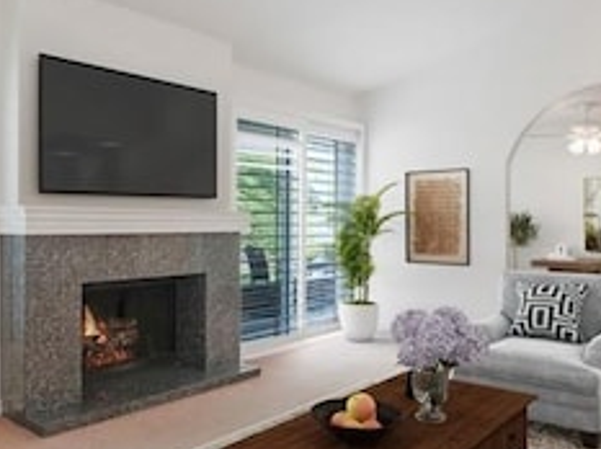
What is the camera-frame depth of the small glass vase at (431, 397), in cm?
240.4
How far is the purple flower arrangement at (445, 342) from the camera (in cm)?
237.7
